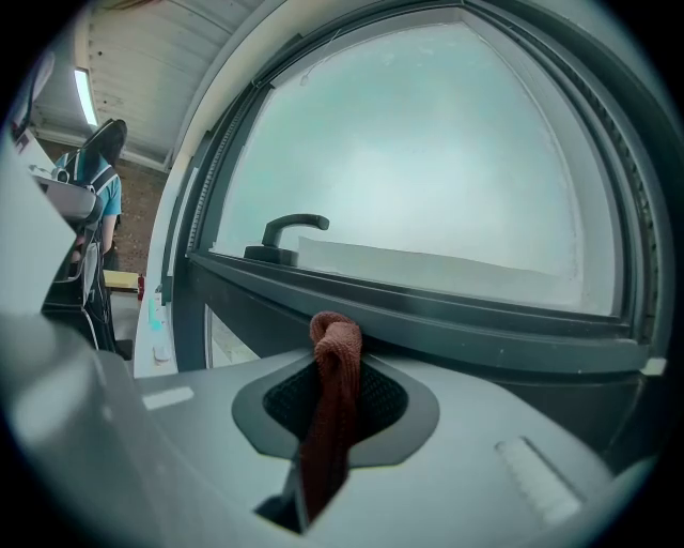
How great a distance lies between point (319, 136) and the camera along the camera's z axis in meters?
0.250

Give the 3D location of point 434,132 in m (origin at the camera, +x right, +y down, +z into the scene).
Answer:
(0.116, -0.174, 0.151)

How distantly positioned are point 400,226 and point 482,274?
0.096 metres

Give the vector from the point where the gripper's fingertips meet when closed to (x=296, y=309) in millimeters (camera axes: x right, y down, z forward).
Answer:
(-28, -23, 10)

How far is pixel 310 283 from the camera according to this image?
13.9 cm

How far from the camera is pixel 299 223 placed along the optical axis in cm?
18.0

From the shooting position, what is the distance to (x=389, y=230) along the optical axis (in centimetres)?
17.3

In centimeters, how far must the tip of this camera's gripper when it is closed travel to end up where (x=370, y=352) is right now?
2.9

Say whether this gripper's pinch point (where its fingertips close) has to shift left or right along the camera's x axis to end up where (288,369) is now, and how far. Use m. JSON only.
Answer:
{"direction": "left", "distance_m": 0.018}

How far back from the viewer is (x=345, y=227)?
20.0 cm

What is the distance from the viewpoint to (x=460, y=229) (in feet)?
0.448

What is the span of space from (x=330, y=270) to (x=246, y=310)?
0.381 feet

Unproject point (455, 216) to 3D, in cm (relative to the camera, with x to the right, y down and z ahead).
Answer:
(11.4, -5.3, 13.9)

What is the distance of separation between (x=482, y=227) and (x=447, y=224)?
36 millimetres

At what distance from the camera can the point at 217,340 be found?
18.69 inches

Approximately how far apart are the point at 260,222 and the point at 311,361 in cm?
31.1

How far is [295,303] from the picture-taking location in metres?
0.117

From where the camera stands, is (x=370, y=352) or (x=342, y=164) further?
(x=342, y=164)

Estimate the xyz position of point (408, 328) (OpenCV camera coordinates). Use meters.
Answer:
(0.032, 0.029, 0.074)

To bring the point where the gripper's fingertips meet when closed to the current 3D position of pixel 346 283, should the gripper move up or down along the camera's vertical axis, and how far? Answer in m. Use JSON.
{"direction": "up", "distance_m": 0.042}

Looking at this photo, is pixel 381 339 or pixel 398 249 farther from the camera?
pixel 398 249

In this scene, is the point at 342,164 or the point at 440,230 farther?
the point at 342,164

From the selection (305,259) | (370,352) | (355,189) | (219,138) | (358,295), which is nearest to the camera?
(370,352)

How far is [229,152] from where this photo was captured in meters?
0.417

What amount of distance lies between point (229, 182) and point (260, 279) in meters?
0.532

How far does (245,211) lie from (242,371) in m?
0.404

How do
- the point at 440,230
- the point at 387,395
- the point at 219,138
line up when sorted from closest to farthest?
the point at 387,395, the point at 440,230, the point at 219,138
